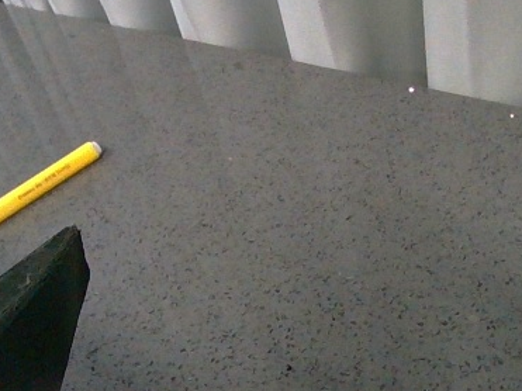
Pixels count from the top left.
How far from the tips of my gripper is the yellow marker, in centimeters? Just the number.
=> 40.2
